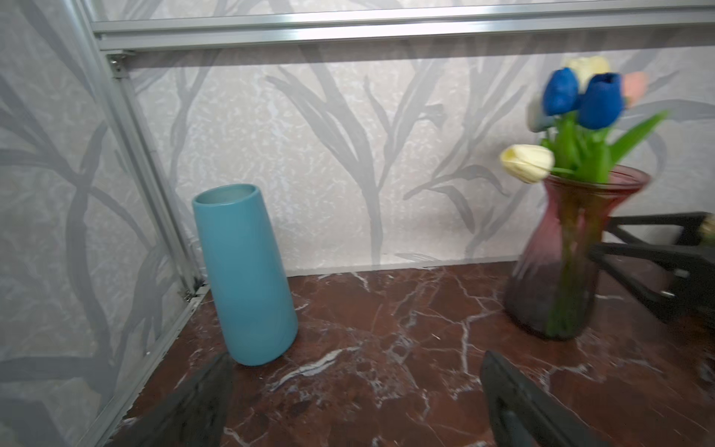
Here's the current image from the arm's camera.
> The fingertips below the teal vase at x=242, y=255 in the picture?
yes
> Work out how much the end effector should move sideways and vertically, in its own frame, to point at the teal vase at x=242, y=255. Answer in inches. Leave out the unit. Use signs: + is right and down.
[-5.0, 2.7]
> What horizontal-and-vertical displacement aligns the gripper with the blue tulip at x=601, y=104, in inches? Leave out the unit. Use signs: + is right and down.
[8.9, -2.9]
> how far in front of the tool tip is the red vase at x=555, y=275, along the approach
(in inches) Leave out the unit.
7.9
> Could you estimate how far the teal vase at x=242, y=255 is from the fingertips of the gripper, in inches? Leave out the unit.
8.8
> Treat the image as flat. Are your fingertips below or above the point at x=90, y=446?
above
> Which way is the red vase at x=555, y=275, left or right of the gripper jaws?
right
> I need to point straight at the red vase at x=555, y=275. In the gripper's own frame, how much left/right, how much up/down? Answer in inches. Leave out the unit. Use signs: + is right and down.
[10.2, 4.6]
